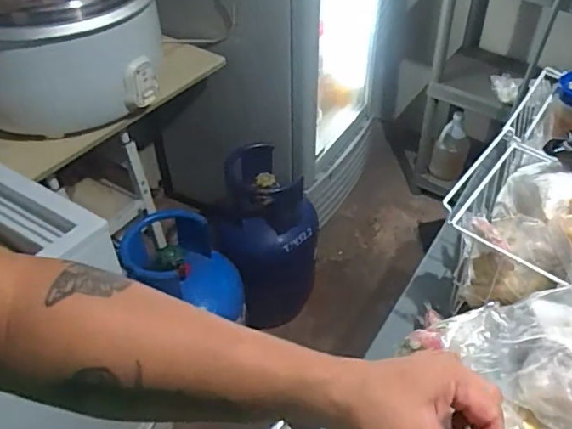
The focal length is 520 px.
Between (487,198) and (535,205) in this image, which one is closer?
(535,205)

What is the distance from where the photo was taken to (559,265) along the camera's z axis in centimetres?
66.2

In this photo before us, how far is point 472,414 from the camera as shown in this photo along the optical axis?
0.355 metres

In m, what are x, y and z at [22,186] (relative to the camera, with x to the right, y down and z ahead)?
(-0.447, -0.057, 1.031)

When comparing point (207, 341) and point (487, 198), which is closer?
point (207, 341)

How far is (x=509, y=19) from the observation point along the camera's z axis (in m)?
1.559

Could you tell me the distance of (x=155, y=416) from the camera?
38.8 centimetres

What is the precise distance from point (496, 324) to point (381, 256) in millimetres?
1273

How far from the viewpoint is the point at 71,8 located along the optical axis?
103.2cm

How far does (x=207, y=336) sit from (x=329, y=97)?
158.8 centimetres

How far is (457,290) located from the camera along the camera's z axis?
77.6 centimetres

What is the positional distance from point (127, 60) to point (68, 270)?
0.822 metres

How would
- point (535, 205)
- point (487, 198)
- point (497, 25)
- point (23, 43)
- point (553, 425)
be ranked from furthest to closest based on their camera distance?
point (497, 25)
point (23, 43)
point (487, 198)
point (535, 205)
point (553, 425)

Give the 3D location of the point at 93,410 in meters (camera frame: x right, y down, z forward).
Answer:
(-0.118, 0.125, 0.385)

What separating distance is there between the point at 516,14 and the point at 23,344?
64.30 inches

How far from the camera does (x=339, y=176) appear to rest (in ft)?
5.854

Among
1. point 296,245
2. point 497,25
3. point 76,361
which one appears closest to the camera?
point 76,361

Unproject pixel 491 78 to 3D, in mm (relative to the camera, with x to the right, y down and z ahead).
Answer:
(668, -440, 1562)

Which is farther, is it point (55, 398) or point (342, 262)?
point (342, 262)

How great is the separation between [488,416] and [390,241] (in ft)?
5.035

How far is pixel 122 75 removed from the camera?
1.111 meters

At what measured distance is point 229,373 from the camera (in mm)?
365

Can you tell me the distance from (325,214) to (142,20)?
92.3 centimetres
